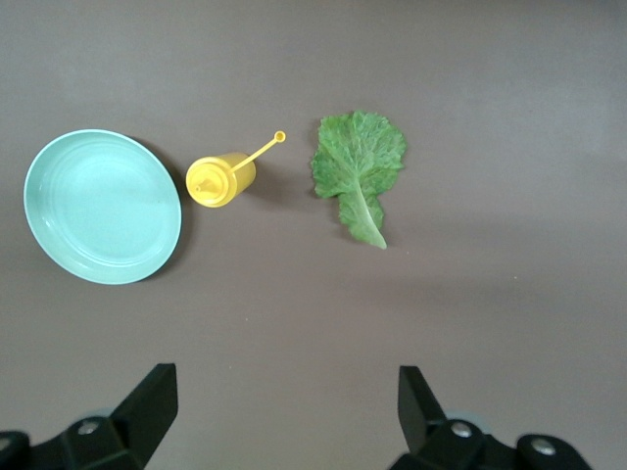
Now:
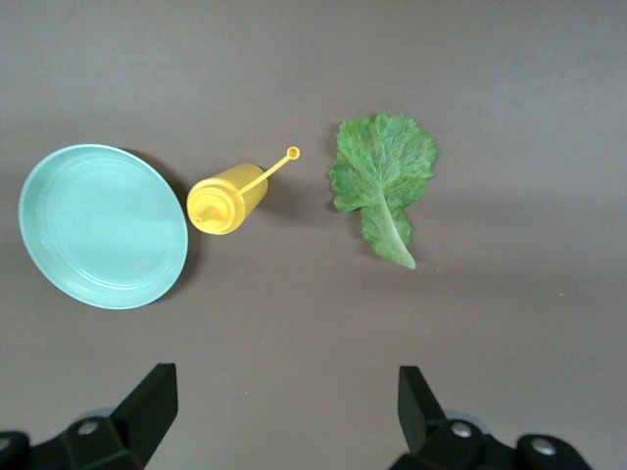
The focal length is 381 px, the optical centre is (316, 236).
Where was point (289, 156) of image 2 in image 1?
[276, 139]
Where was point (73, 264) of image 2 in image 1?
[72, 242]
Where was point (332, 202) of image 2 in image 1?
[313, 189]
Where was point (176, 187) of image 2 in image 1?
[172, 171]
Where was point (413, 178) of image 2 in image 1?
[385, 169]
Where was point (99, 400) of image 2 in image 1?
[89, 375]
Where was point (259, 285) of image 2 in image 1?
[245, 264]
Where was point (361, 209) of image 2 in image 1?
[339, 195]
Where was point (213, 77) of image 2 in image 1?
[209, 74]
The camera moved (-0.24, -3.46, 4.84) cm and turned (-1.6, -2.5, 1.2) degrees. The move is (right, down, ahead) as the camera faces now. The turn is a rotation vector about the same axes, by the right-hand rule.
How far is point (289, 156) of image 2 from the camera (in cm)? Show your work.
Match in image 1: (276, 139)
Lens distortion: small
Without the rotation = (276, 139) rotated by (1.6, 2.5, -1.2) degrees = (290, 129)
Parallax in y = 129 - 156 = -27 px
Pixels from centre = 129 - 236 = -107 px
Depth = (focal length · move down - pixels from centre · move ahead) / parallax = (381 · (-3.46) - (-107) · 4.84) / (-27) = (-1318.26 - (-517.88)) / (-27) = -800.38 / (-27) = 29.6 cm
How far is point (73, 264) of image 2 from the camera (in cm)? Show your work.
Match in image 1: (72, 242)
Lens distortion: small
Without the rotation = (72, 242) rotated by (1.6, 2.5, -1.2) degrees = (95, 236)
Parallax in y = 236 - 264 = -28 px
Pixels from centre = 236 - 236 = 0 px
Depth = (focal length · move down - pixels from centre · move ahead) / parallax = (381 · (-3.46) - 0 · 4.84) / (-28) = (-1318.26 - 0) / (-28) = -1318.26 / (-28) = 47.1 cm
